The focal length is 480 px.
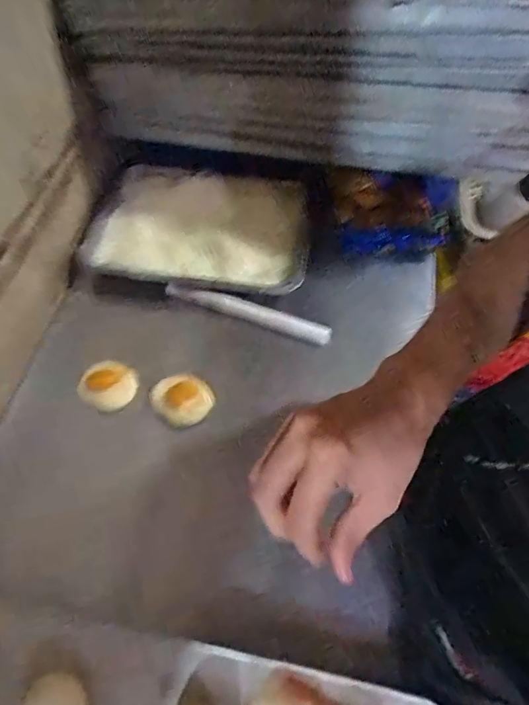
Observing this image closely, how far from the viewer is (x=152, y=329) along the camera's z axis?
717mm

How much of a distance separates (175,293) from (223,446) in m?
0.248

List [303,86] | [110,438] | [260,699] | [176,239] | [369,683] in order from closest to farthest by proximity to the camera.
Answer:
[260,699] < [369,683] < [110,438] < [303,86] < [176,239]

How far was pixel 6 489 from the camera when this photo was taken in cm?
58.7

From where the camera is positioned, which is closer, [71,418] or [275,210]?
[71,418]

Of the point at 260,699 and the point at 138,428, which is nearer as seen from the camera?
the point at 260,699

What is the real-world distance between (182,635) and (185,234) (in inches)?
22.33

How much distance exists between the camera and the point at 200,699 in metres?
0.465

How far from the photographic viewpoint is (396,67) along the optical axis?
607mm

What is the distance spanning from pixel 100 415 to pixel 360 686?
42.3cm

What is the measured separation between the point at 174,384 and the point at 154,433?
69mm

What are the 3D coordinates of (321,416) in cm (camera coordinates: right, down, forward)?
(3.4, 3.8, 28.8)

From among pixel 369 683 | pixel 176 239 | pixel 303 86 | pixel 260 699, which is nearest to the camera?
pixel 260 699

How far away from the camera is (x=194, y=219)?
801 mm

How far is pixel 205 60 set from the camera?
64.0 cm

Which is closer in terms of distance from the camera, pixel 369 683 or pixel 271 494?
pixel 271 494

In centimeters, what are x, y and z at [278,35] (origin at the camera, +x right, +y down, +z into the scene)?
(1.8, -42.0, 63.9)

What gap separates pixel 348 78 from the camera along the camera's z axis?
61.3 centimetres

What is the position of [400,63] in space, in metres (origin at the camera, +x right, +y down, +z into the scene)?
(0.171, -0.363, 0.606)

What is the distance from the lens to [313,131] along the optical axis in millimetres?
769

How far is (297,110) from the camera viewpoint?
723 millimetres

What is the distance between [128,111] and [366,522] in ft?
2.247

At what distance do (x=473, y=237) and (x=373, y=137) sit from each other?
1.069ft
